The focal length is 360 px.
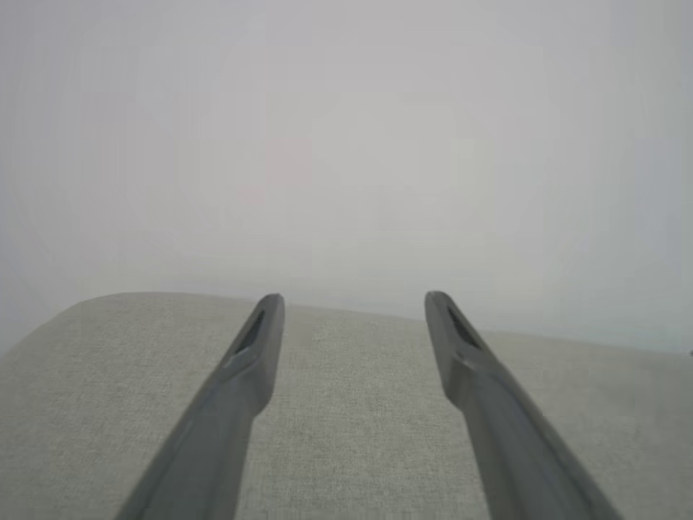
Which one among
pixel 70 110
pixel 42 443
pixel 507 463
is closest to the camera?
pixel 507 463

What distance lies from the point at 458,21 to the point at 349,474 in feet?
1.593

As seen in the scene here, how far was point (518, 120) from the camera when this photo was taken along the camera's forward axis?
1.556 feet

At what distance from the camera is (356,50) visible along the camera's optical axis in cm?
42.0

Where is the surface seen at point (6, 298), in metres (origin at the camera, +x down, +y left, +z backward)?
(0.064, 0.557, -0.568)

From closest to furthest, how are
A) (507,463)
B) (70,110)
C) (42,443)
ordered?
(507,463) < (42,443) < (70,110)

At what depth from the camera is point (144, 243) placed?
0.521 meters

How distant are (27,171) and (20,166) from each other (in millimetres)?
11

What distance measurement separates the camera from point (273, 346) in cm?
9.2

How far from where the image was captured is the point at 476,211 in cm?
53.3

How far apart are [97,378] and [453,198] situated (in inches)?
18.46

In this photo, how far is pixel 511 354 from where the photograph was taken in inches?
13.50

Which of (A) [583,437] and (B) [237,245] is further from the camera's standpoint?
(B) [237,245]

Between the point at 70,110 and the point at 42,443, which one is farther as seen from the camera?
the point at 70,110

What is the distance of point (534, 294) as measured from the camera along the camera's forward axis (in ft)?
2.007

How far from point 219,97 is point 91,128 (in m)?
0.177

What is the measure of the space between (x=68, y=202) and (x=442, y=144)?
533mm

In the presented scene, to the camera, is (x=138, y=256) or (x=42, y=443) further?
(x=138, y=256)

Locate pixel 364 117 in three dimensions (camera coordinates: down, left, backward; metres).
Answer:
(-0.187, -0.023, -0.458)

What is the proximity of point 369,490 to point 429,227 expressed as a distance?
15.35 inches

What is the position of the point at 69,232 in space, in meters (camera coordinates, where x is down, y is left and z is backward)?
(-0.040, 0.406, -0.514)

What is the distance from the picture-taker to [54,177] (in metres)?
0.480

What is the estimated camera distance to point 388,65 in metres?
0.430
